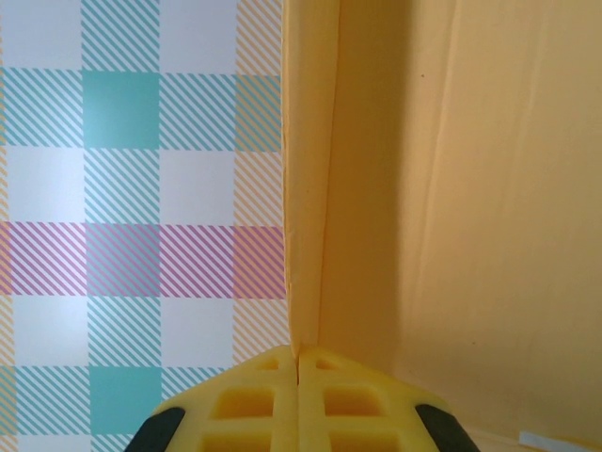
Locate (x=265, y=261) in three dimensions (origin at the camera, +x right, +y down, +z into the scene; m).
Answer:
(-0.036, 0.041, 0.444)

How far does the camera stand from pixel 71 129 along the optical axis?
42.7cm

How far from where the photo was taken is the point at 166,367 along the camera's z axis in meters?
0.45

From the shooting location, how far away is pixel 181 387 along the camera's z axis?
454 millimetres

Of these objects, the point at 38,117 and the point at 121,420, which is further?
the point at 121,420

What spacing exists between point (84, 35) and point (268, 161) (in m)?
0.26

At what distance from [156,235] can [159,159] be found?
0.09m

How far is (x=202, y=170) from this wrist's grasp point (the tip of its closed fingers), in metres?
0.37

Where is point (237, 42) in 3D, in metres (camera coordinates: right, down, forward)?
(-0.067, -0.212, 0.423)

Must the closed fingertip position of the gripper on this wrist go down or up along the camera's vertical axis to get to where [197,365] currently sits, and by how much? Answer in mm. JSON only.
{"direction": "down", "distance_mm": 135}

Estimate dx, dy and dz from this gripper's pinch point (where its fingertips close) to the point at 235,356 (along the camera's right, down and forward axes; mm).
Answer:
(-74, 123, 359)

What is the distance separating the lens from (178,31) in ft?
1.38

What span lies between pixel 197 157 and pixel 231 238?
10.3 centimetres

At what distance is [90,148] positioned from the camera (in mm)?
429

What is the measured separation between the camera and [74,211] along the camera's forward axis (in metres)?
0.43

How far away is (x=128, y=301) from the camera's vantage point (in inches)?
17.49

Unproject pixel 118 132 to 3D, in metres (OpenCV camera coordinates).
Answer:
(-0.206, -0.111, 0.428)

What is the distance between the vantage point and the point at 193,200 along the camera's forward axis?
1.431 feet

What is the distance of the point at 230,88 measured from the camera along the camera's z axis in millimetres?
427

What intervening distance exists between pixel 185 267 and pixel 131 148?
15.4 centimetres

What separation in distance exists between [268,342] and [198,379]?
0.10m

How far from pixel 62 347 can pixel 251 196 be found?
296 mm
